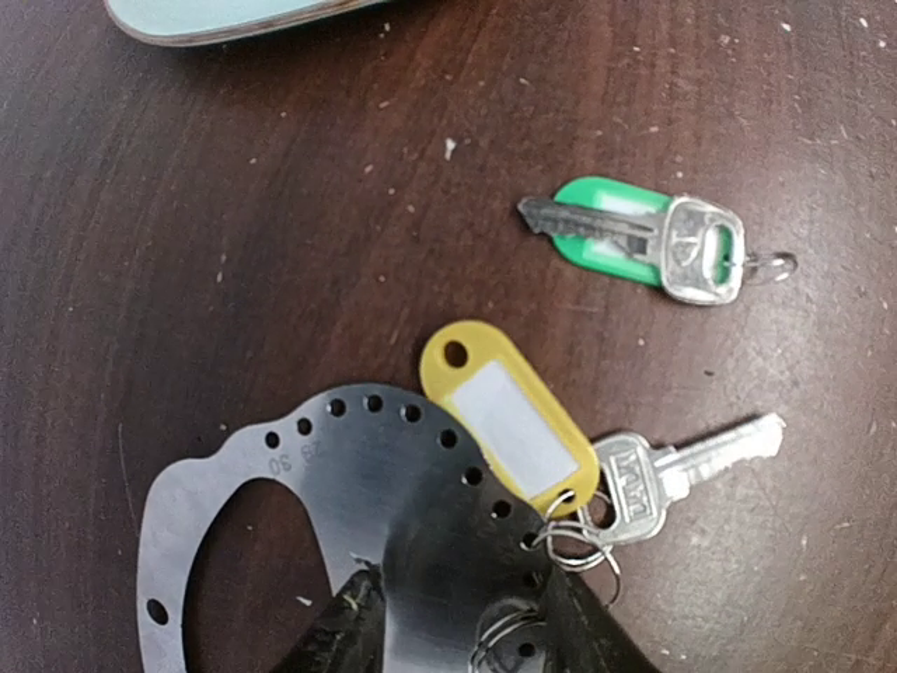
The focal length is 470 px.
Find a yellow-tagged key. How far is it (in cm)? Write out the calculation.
Position in the image: (478, 377)
Edge pixels: (438, 333), (586, 503)
Span in the image = sqrt((586 - 438)^2 + (503 - 333)^2) = 225 px
Real span ≈ 4.9 cm
Depth = focal length * real span / span in the image = 470 * 4.9 / 225 = 10.2 cm
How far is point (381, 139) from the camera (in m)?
0.111
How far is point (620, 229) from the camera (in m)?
0.098
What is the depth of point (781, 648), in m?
0.090
